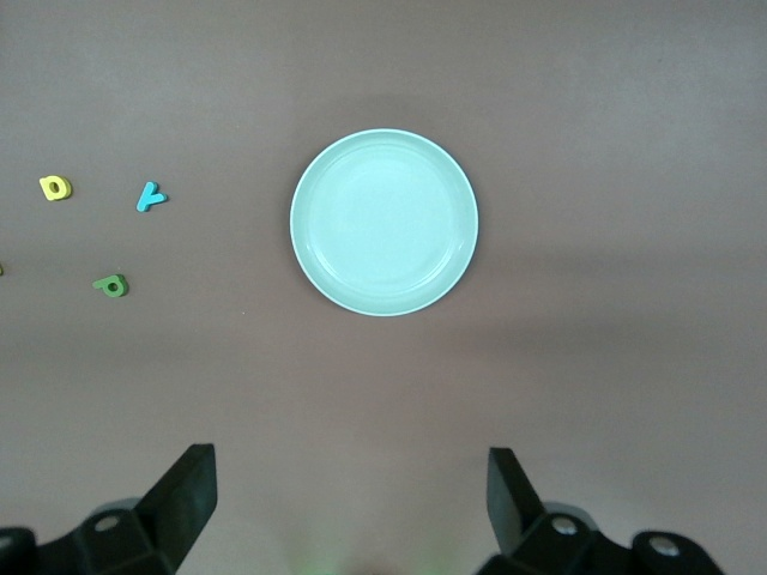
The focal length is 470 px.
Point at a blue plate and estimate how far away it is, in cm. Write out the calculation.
Location: (385, 222)
Edges: (290, 222), (477, 222)
Span in pixels = 477 - 290 = 187 px
Actual span ≈ 19.7 cm
Depth = focal length * actual span / span in pixels = 470 * 19.7 / 187 = 49.5 cm
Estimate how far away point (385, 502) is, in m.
0.615
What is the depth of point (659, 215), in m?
0.513
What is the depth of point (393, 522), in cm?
62.4
